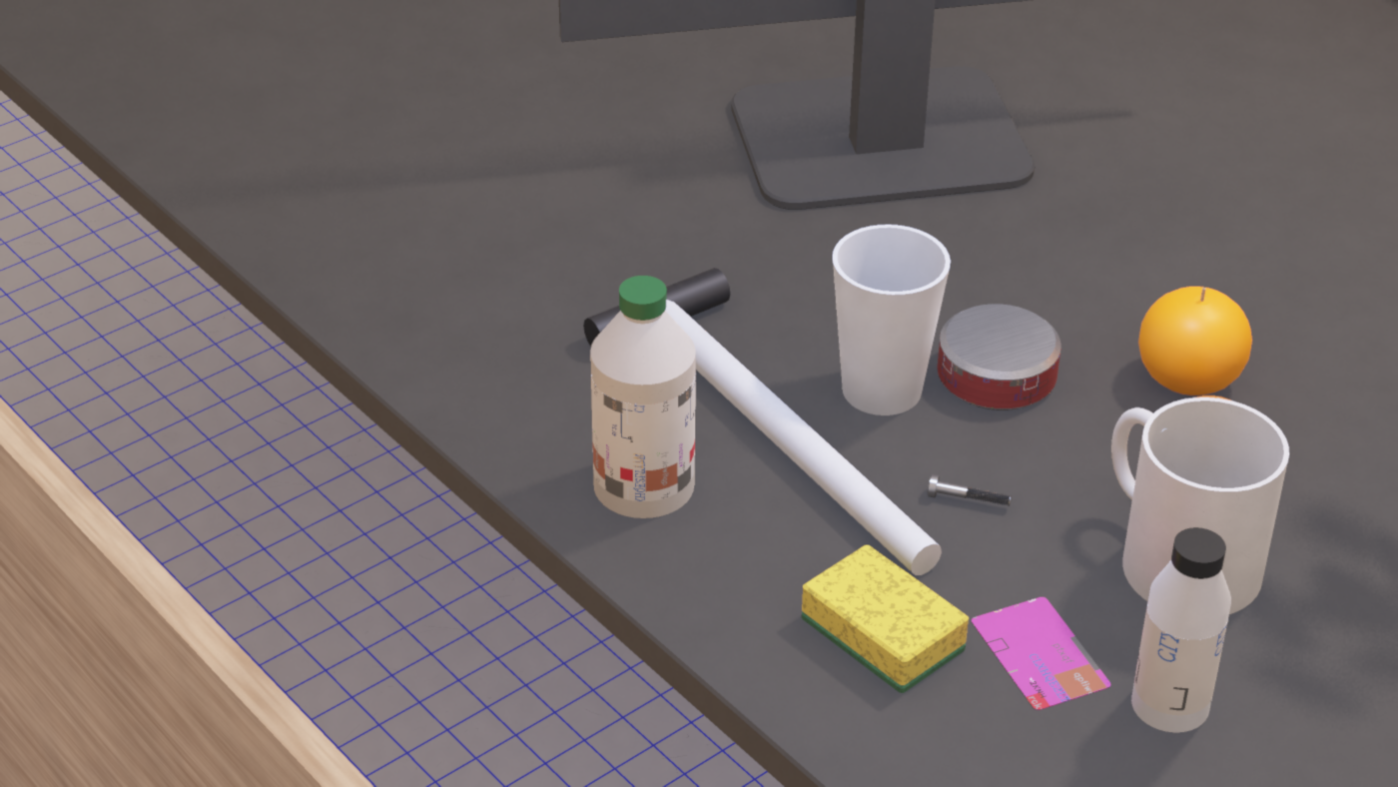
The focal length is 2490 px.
**Question:** What's the 3D distance the cup located at x=884, y=320 to the mug located at x=1207, y=458?
**Answer:** 0.23 m.

**Question:** Which is farther from the spot the photo was taken from, the bottle located at x=643, y=405 or the surface at x=341, y=62?
**Answer:** The surface at x=341, y=62.

**Question:** Along the viewing direction, how far away is the mug located at x=1207, y=458?
**Answer:** 1.62 m.

